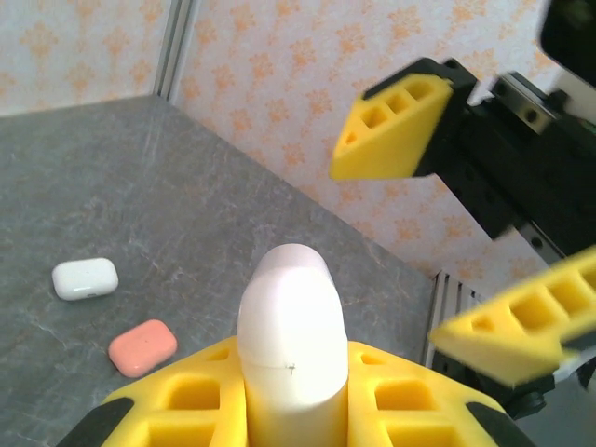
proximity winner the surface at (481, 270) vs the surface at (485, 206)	The surface at (485, 206)
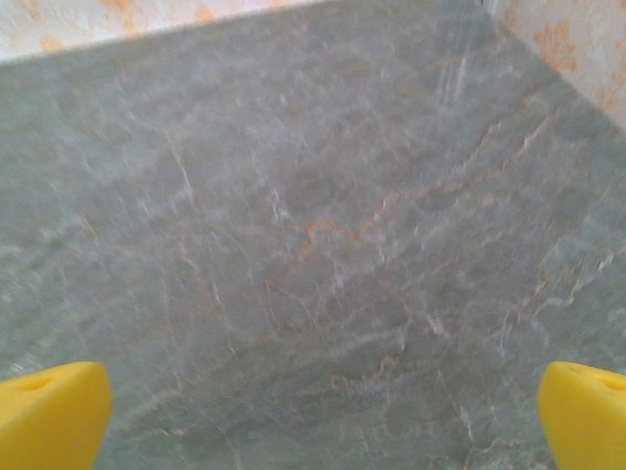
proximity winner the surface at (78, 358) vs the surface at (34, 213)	The surface at (78, 358)
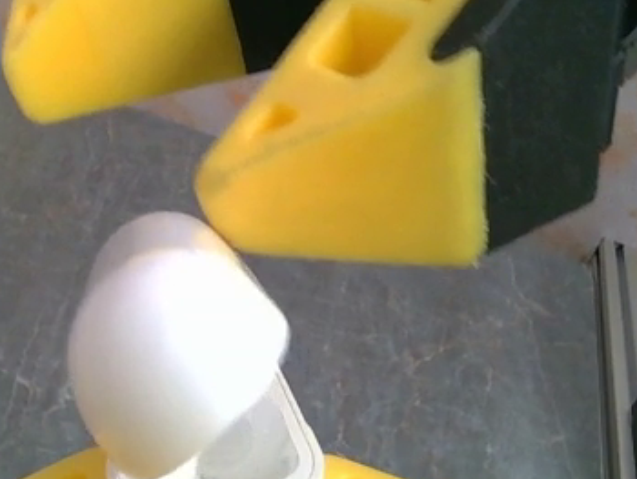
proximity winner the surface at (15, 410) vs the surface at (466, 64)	The surface at (466, 64)
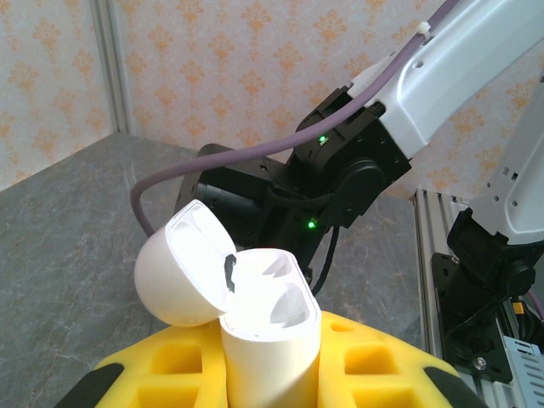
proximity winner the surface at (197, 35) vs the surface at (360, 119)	The surface at (360, 119)
